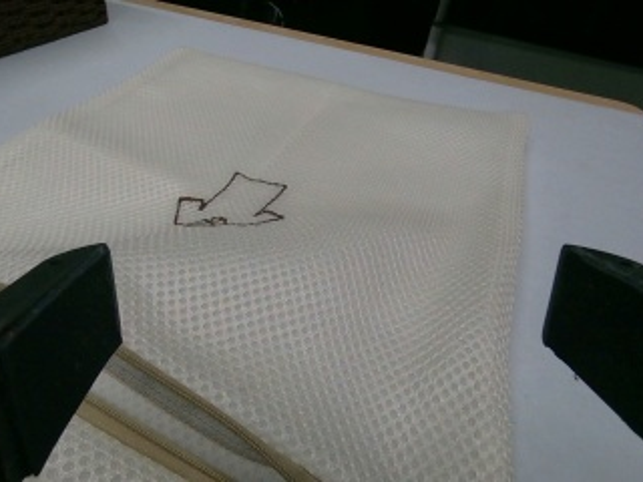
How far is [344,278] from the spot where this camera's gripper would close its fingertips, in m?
0.071

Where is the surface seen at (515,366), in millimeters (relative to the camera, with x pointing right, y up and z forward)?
(77, -50, 178)

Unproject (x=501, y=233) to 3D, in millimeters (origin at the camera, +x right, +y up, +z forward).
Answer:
(91, 4, 230)

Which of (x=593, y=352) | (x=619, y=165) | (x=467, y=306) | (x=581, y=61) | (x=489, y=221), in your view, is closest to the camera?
(x=593, y=352)

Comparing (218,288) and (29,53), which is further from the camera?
(29,53)

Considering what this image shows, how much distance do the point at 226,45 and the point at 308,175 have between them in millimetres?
241

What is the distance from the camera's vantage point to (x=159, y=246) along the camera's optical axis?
0.555 ft

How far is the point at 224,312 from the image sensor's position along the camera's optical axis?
0.156 m

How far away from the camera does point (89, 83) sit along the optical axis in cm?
33.4

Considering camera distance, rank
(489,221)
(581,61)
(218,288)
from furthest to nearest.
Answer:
(581,61) > (489,221) > (218,288)

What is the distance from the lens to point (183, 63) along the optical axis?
0.361 m

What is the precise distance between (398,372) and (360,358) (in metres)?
0.014

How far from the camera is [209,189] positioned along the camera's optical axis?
239mm

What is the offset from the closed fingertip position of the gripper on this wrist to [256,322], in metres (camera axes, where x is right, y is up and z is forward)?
(-0.025, -0.023, 0.045)

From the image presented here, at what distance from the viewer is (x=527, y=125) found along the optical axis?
31.7 cm

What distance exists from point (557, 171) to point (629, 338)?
0.250 m

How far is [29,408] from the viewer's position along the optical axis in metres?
0.060

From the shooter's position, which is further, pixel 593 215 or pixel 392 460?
pixel 593 215

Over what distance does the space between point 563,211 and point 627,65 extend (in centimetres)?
137.7

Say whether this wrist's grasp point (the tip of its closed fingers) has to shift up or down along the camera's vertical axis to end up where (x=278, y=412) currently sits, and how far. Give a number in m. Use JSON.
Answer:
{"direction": "down", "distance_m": 0.047}

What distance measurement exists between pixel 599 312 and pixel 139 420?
128mm

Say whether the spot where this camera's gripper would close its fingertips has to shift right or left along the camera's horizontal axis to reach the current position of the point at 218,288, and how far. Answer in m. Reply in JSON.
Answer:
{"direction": "left", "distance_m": 0.039}

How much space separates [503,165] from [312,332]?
18.6cm

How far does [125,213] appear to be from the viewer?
0.714ft

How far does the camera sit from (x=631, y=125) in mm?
368

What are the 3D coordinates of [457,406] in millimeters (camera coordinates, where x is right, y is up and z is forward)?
(45, -56, 149)

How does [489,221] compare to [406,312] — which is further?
[489,221]
